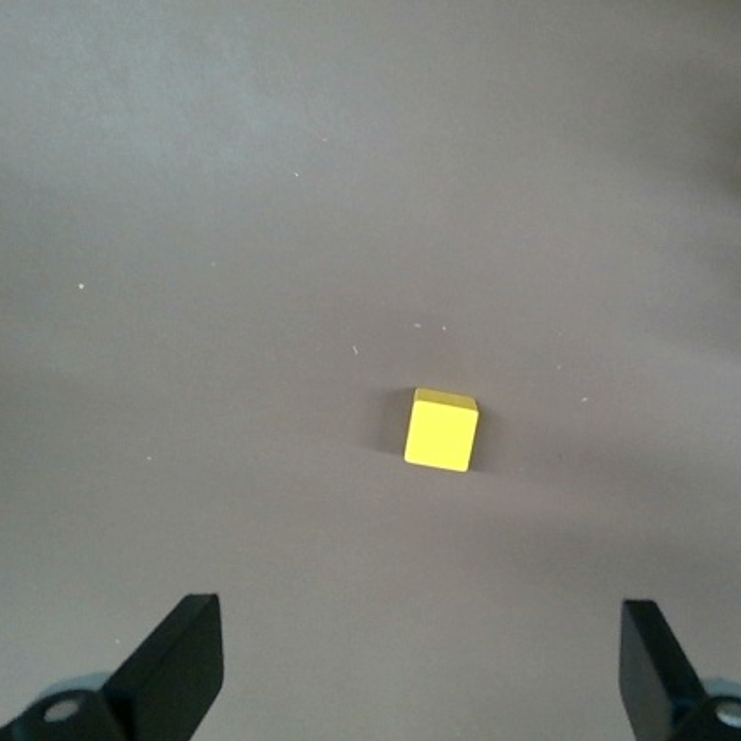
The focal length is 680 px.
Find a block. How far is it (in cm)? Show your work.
Pixel: (442, 419)
Edges: (435, 467), (448, 393)
Size in the image = √((448 - 435)² + (467 - 393)²) = 75 px
True size ≈ 5.9 cm
Depth = focal length × true size / size in the image = 680 × 5.9 / 75 = 53.5 cm
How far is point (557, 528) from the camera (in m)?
0.59
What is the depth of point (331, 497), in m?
0.58
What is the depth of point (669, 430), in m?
0.58
